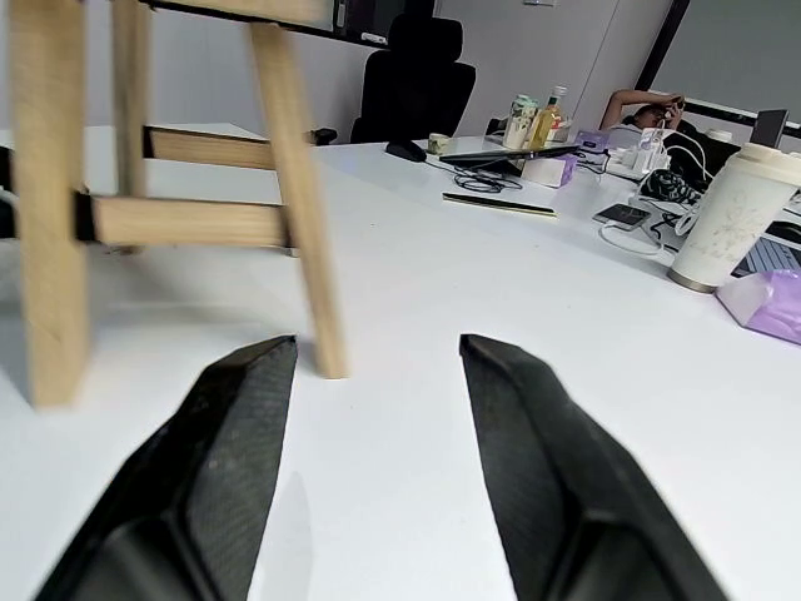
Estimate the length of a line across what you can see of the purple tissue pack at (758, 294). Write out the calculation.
True span ≈ 7.0 cm
Edges: (758, 273), (758, 331)
Span in pixels = 331 - 273 = 58 px
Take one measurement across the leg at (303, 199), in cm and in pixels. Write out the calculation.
True span ≈ 1.9 cm
Edges: (285, 202), (318, 197)
Span in pixels = √((318 - 285)² + (202 - 197)²) = 33 px
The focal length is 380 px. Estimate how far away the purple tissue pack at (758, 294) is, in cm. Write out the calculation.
Depth = focal length · true span / span in pixels = 380 · 7.0 / 58 = 45.9 cm
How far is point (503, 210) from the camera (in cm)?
66.1
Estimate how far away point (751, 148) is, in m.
0.448
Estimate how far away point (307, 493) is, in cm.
20.3
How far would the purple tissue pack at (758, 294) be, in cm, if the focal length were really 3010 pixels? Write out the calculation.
Depth = focal length · true span / span in pixels = 3010 · 7.0 / 58 = 363.3 cm
